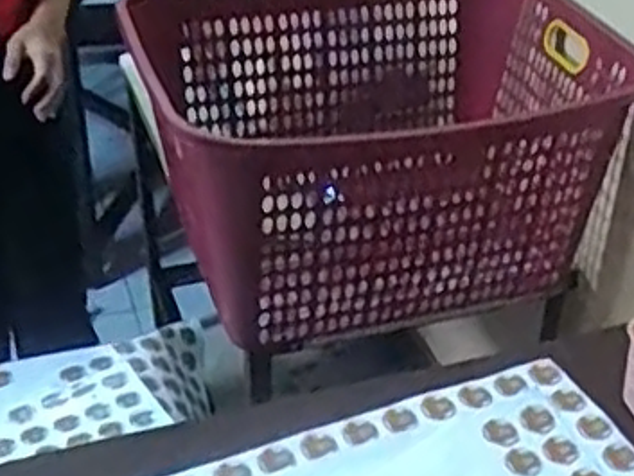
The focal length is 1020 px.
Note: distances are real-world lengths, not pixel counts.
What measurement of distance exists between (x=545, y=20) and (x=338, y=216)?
1.765 ft

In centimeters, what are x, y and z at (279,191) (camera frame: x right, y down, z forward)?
(-3.8, -4.8, 105.4)

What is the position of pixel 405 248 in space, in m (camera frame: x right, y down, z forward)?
(0.100, 0.012, 1.154)

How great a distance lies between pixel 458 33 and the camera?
1475mm

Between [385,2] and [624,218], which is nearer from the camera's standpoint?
[624,218]

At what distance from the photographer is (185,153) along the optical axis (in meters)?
1.015

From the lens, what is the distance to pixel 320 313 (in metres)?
1.193

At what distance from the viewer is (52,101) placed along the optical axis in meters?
1.372

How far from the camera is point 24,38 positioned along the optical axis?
54.96 inches

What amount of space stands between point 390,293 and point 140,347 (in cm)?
38.3

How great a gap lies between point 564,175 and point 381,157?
0.776 ft

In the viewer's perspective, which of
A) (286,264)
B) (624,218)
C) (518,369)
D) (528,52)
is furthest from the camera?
(528,52)

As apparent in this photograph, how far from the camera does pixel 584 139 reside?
1.134 metres

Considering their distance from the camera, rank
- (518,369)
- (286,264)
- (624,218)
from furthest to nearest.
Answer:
1. (624,218)
2. (286,264)
3. (518,369)

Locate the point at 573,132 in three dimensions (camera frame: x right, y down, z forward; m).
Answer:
(0.286, -0.119, 1.124)

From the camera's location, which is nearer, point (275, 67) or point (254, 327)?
point (254, 327)

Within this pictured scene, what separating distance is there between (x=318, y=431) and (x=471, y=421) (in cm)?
13.7

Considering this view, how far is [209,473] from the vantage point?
84.8 cm

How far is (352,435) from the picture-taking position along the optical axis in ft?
2.886

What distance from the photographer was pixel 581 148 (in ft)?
3.743

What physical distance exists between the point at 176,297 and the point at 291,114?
84.2cm

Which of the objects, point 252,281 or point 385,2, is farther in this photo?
point 385,2

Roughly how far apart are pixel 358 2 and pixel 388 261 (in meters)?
0.433
